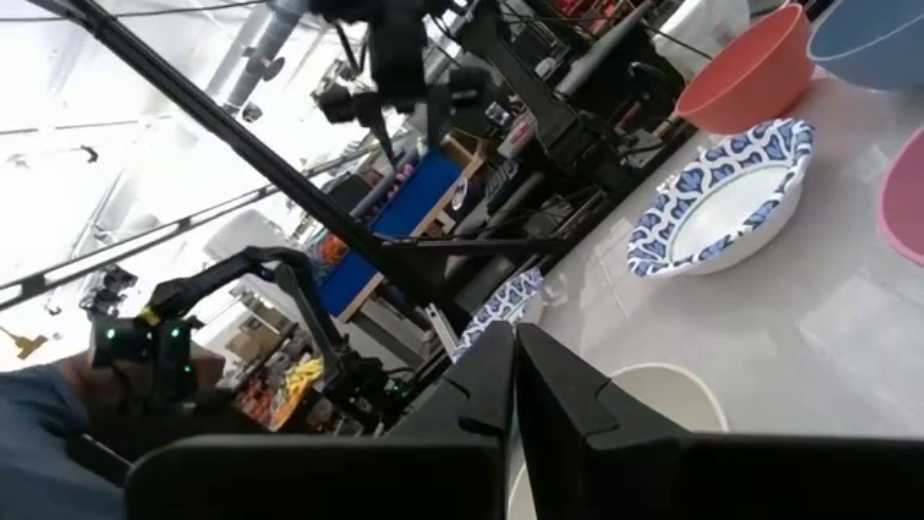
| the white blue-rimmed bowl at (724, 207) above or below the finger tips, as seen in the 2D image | above |
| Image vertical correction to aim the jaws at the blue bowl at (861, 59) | up |
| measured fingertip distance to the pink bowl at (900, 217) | 242 mm |
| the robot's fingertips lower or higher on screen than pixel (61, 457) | higher |
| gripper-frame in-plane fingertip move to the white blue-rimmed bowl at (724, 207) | right: 252 mm, down: 57 mm |
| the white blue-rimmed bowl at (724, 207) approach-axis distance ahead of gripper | 364 mm |
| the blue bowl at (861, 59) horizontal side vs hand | right |
